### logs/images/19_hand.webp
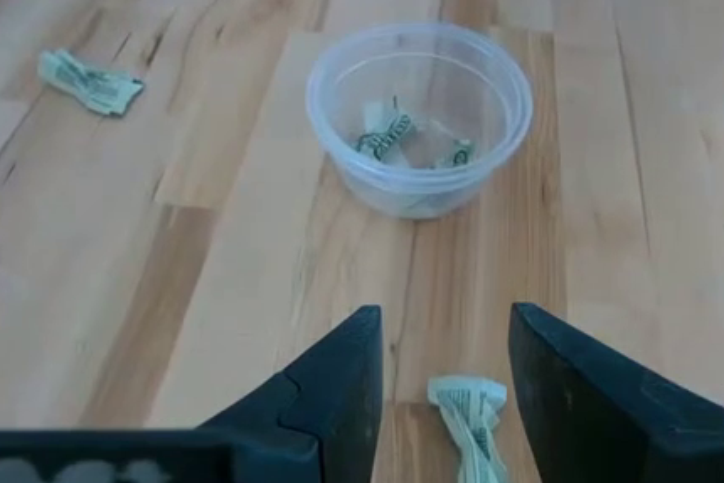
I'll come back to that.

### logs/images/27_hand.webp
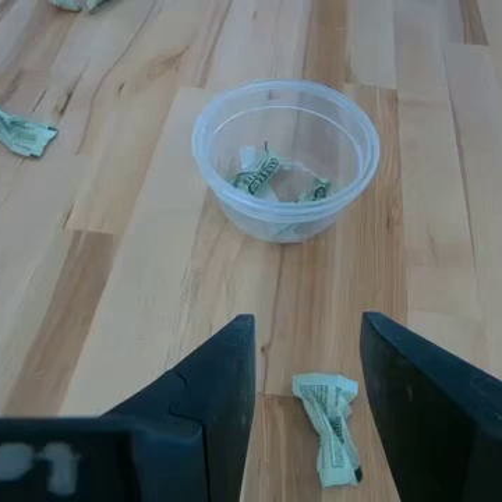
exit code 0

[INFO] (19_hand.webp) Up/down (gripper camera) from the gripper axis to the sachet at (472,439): down
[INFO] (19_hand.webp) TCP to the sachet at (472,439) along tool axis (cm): 8.1
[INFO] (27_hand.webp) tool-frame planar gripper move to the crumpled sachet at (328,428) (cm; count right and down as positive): (1.7, 9.8)
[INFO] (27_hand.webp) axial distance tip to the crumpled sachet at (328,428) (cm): 8.0
